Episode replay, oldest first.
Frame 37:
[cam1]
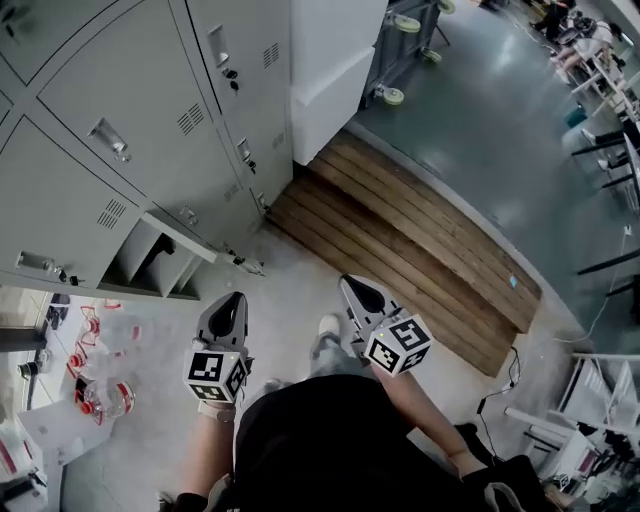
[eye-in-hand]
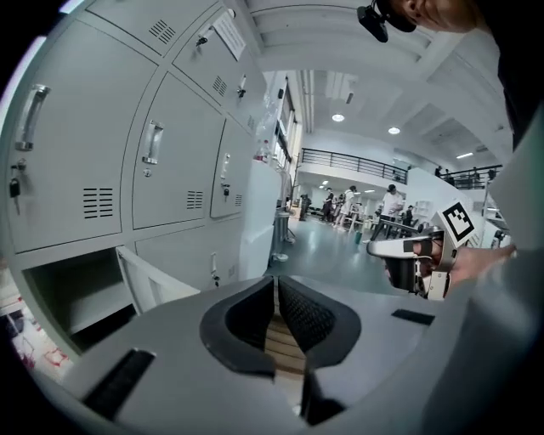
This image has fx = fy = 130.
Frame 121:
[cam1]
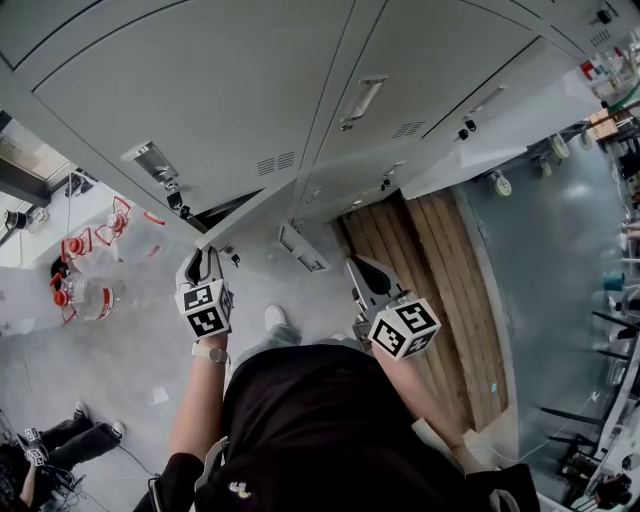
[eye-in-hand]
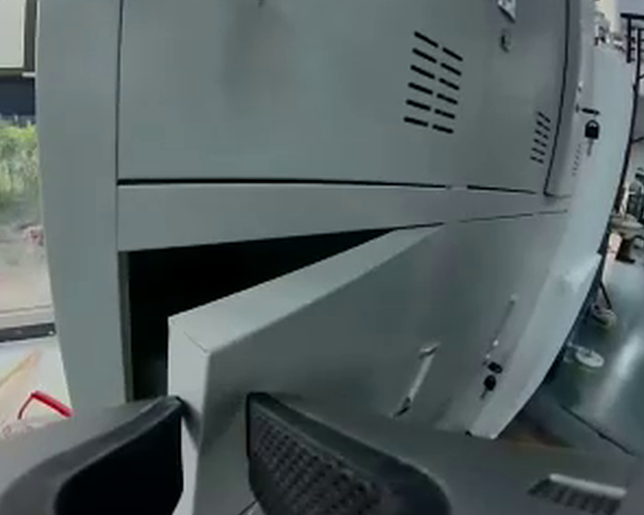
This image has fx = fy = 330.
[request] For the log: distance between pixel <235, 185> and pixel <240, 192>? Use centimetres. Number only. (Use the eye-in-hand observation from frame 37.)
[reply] 7.0
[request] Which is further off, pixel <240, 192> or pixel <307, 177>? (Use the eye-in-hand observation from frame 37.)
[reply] pixel <307, 177>
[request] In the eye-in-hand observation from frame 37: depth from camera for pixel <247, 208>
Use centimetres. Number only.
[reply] 79.2
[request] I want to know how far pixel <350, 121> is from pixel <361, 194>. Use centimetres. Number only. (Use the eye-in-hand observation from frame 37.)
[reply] 307.7
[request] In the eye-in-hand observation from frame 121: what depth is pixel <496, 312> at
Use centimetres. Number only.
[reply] 55.1
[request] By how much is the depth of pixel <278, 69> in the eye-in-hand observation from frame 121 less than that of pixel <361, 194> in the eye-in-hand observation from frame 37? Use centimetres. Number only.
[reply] 414.4
